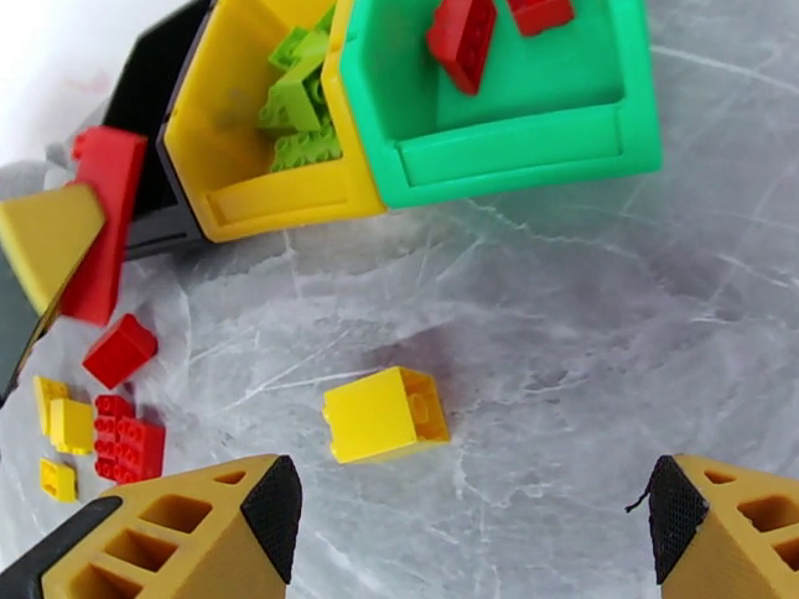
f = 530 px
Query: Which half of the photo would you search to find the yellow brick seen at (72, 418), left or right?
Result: left
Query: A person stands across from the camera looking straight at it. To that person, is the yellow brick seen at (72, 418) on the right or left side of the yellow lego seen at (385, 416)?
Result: right
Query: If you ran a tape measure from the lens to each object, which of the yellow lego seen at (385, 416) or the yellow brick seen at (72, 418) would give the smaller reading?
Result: the yellow lego
